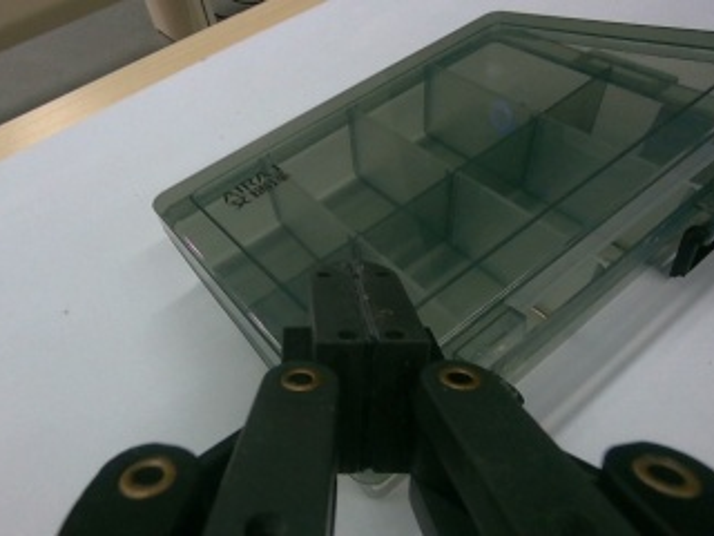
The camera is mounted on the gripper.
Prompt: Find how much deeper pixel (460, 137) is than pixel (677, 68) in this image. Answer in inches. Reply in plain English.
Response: Approximately 2.4 inches.

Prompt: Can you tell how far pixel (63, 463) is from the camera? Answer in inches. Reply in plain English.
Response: Its depth is about 6.9 inches.

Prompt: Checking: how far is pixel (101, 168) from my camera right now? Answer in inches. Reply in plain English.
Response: The camera is 11.5 inches from pixel (101, 168).

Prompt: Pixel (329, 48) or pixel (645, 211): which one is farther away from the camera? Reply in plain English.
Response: Probably pixel (329, 48).

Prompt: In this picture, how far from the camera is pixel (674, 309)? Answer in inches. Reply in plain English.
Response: Maybe 7.7 inches.

